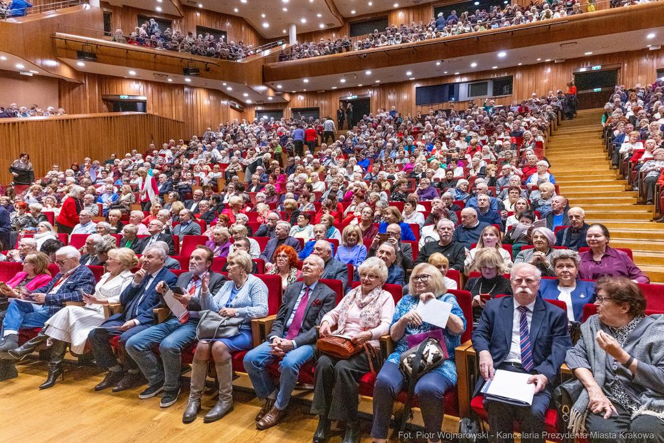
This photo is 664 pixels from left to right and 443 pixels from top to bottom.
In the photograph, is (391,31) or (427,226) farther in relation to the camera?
(391,31)

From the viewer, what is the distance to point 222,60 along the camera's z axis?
1156 centimetres

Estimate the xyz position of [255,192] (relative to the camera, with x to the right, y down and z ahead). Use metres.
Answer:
(-1.05, -0.40, 5.73)

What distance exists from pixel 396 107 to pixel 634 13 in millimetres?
5918

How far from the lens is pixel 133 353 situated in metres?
2.10

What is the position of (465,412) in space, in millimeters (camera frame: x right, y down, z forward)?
(498, 715, 1547)

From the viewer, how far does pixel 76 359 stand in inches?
104

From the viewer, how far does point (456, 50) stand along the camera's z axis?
9781 mm

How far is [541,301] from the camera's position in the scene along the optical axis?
1580 mm

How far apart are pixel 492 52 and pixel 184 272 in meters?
9.35

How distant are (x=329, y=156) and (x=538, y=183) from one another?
3682mm

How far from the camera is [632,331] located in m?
1.37

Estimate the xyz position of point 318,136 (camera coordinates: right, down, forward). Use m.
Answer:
(-0.31, -1.96, 9.56)

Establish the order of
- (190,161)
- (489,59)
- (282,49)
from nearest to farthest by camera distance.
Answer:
(190,161)
(489,59)
(282,49)

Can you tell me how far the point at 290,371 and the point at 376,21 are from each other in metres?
13.1

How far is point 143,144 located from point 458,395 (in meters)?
10.6

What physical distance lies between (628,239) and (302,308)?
10.1 feet

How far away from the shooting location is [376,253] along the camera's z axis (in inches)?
97.1

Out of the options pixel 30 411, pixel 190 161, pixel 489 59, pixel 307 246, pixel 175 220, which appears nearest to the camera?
pixel 30 411

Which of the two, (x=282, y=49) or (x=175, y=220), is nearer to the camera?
(x=175, y=220)

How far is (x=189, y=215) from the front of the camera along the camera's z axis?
4.01 m

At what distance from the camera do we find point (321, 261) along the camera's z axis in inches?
82.5

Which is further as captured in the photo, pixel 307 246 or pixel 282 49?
pixel 282 49
